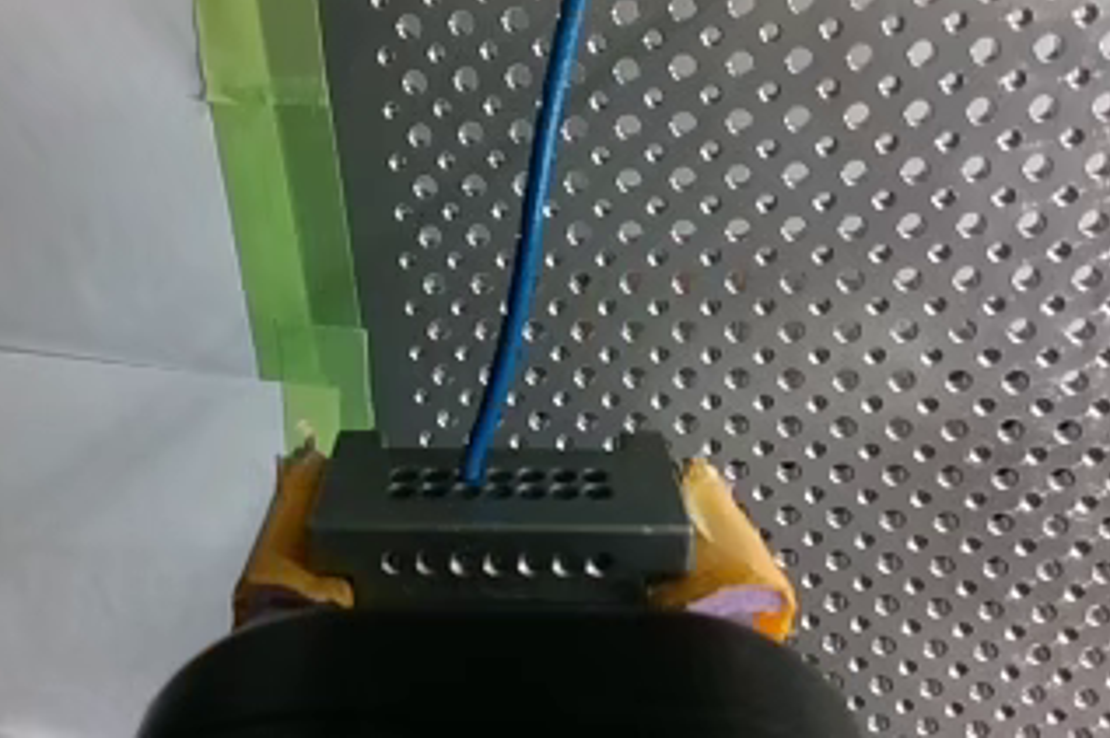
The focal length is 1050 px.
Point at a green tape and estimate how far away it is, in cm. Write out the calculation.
Pixel: (281, 250)
Endpoints: (225, 177), (336, 161)
Size in the image = √((336 - 225)² + (177 - 161)²) = 112 px
Physical size ≈ 4.8 cm
Depth = focal length × physical size / size in the image = 1050 × 4.8 / 112 = 45.0 cm
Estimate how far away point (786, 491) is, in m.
0.429
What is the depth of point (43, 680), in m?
0.575
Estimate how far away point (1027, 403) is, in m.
0.397
